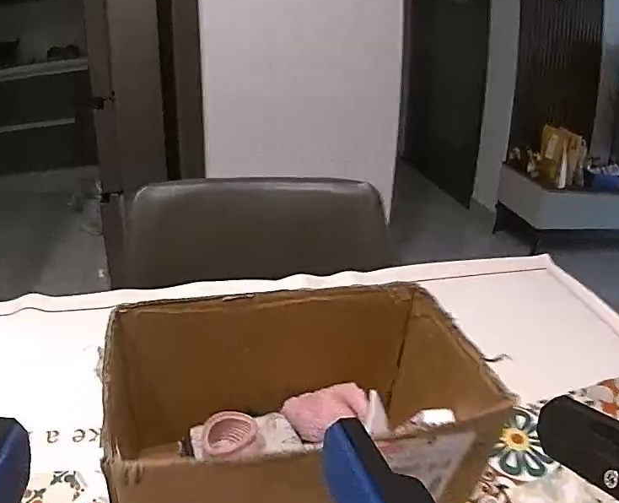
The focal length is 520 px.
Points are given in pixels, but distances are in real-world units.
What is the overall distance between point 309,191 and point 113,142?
106.0 cm

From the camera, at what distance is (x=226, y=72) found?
4.341ft

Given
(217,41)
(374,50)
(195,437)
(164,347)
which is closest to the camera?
(195,437)

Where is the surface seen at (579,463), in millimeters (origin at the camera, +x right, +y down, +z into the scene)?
(77, 53, 119)

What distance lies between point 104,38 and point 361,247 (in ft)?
3.73

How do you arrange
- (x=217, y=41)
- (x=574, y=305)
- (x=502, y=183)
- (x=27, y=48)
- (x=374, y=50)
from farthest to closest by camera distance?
(x=27, y=48) > (x=502, y=183) > (x=374, y=50) > (x=217, y=41) > (x=574, y=305)

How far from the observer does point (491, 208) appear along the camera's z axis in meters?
2.82

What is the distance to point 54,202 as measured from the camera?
2636 mm

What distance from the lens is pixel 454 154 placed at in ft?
10.38

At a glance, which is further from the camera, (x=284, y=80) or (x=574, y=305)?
(x=284, y=80)

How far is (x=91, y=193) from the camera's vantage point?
276.5cm

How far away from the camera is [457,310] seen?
2.141ft

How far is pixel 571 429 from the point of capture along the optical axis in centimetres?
12.9

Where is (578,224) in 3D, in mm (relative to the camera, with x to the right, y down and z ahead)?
(1397, -156, 2413)

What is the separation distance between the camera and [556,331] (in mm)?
626

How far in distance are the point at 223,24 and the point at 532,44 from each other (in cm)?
184.1

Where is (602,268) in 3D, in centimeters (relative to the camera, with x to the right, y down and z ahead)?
(153.2, 5.4, 237.1)

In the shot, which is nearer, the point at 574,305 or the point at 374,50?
the point at 574,305

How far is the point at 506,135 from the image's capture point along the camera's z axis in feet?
8.55

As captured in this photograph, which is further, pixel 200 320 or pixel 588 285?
pixel 588 285

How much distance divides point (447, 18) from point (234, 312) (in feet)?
10.36

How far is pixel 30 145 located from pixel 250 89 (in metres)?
2.23

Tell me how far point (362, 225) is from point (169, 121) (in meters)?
0.88
